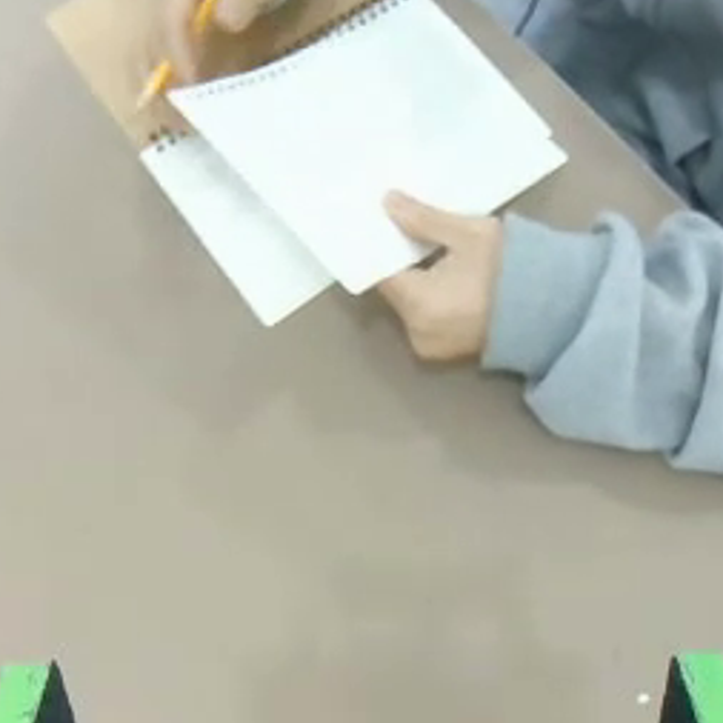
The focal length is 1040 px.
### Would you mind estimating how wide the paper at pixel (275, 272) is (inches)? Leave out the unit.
1.7

